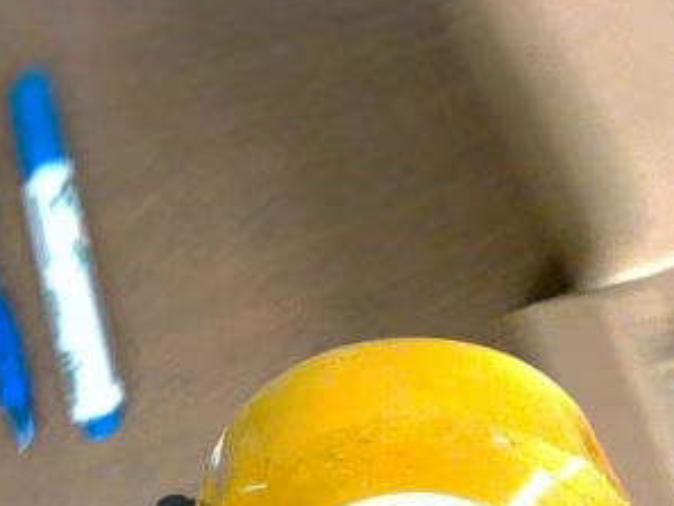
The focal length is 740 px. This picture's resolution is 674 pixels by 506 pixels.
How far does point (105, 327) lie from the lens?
0.275m

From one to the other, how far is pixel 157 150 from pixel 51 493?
137mm

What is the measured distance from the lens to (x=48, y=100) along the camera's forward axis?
277 mm

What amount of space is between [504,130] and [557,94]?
0.306 ft

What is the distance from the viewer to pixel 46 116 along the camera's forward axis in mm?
274

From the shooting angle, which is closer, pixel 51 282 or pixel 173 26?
pixel 51 282

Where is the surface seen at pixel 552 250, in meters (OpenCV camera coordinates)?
(0.076, -0.001, 0.272)

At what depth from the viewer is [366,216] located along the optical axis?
276mm

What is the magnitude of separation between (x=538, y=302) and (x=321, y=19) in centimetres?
13.4

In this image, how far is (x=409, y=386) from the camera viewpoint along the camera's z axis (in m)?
0.079

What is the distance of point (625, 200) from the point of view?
17.6 cm

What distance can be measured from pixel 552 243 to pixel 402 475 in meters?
0.210

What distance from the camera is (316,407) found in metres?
0.080

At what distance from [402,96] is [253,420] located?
0.698ft

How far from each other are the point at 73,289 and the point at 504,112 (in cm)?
17.1

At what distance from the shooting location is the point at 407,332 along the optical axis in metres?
0.271

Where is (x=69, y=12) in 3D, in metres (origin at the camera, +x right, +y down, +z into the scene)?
(-0.108, -0.097, 0.291)

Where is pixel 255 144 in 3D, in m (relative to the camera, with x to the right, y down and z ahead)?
(-0.032, -0.041, 0.281)

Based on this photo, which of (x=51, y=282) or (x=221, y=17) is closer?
(x=51, y=282)

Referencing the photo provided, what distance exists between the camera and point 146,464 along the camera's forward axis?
26.9 centimetres
